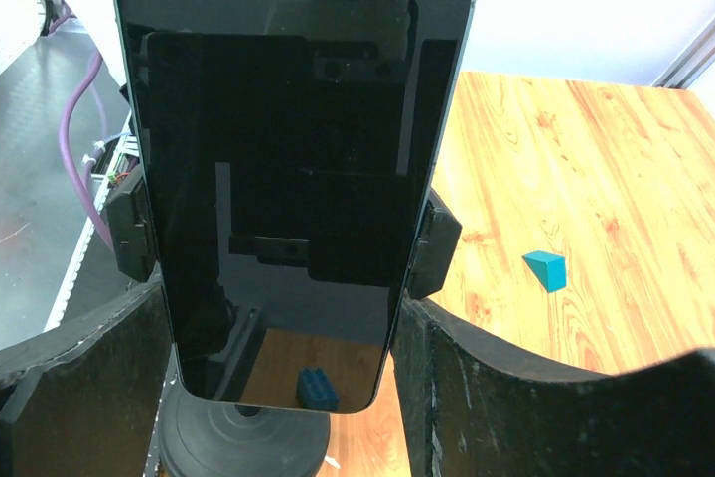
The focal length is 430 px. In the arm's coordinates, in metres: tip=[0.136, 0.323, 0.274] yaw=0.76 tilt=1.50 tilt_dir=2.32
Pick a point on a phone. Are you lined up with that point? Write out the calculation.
Phone: at (289, 91)
Where the gripper would land, going straight down: (281, 287)
Error right in the image ≈ -0.003 m
Error up in the image ≈ 0.008 m
Image right, in the arm's axes = (cos(yaw), sin(yaw)) = (cos(0.76), sin(0.76)) = (0.725, 0.689)
Image up, in the arm's axes = (-sin(yaw), cos(yaw)) = (-0.689, 0.725)
Move = error right * image right + error up * image up = -0.003 * (0.725, 0.689) + 0.008 * (-0.689, 0.725) = (-0.008, 0.004) m
New position = tip + move = (0.136, 0.323) + (-0.008, 0.004) = (0.128, 0.327) m
Distance to move = sqrt((-0.008)^2 + 0.004^2) = 0.009 m
Lined up (within 0.02 m)? 0.009 < 0.02, so yes
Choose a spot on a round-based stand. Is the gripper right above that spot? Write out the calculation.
Round-based stand: at (219, 442)
Where the gripper would land, going straight down: (281, 287)
Error right in the image ≈ -0.028 m
Error up in the image ≈ -0.024 m
Image right, in the arm's axes = (cos(yaw), sin(yaw)) = (cos(0.76), sin(0.76)) = (0.725, 0.689)
Image up, in the arm's axes = (-sin(yaw), cos(yaw)) = (-0.689, 0.725)
Move = error right * image right + error up * image up = -0.028 * (0.725, 0.689) + (-0.024) * (-0.689, 0.725) = (-0.004, -0.037) m
New position = tip + move = (0.136, 0.323) + (-0.004, -0.037) = (0.132, 0.286) m
Distance to move = sqrt((-0.004)^2 + (-0.037)^2) = 0.037 m
Lined up (within 0.02 m)? 0.037 >= 0.02, so no
